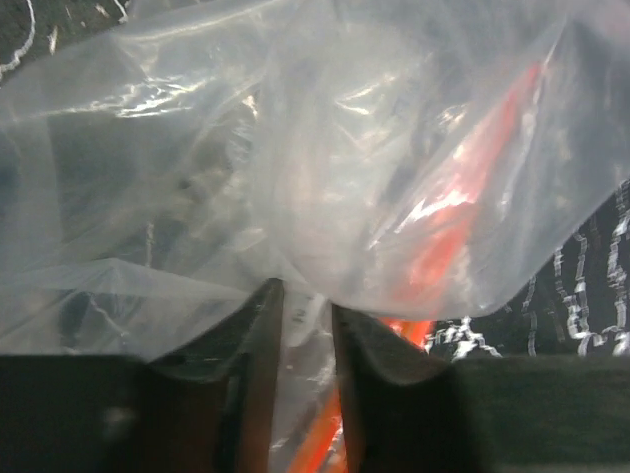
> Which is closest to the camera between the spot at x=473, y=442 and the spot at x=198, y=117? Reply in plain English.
Depth-wise, of the spot at x=473, y=442 and the spot at x=198, y=117, the nearer is the spot at x=473, y=442.
